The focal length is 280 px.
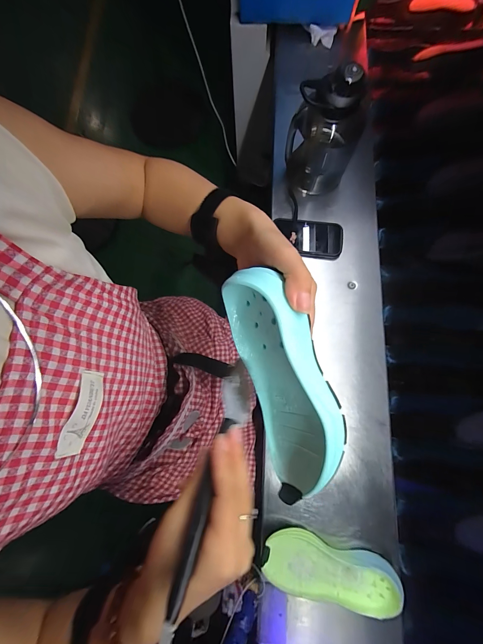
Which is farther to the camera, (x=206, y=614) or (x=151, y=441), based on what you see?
(x=206, y=614)

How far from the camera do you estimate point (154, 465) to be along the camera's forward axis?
0.486 m

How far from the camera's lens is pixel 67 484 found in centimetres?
22.3

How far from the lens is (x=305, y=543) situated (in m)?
0.475

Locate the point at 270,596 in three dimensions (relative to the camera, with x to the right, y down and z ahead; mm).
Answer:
(50, 470, 477)

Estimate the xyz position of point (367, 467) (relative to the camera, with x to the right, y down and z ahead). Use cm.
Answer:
(23.3, 26.9, 51.6)

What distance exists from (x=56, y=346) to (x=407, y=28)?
4.006 feet

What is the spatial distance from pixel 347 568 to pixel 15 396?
54.3 centimetres

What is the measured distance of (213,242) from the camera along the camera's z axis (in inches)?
11.74

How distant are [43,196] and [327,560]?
0.629m

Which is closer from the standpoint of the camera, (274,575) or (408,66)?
(274,575)

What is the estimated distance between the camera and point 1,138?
15.9 centimetres

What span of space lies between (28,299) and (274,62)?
3.296 ft

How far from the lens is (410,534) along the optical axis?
1.785 feet

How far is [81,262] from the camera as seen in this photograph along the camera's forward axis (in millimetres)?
227

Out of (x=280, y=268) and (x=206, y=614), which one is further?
(x=206, y=614)

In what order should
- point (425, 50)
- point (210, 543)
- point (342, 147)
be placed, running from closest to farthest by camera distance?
point (210, 543) → point (342, 147) → point (425, 50)

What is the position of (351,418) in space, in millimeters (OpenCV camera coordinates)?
(212, 184, 534)

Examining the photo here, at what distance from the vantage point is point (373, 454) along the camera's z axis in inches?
20.27

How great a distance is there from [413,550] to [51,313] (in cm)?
72.8

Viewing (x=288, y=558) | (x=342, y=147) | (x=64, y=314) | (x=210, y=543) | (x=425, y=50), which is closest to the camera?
(x=210, y=543)

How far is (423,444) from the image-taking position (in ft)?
1.877

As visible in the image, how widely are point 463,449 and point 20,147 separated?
0.774 m
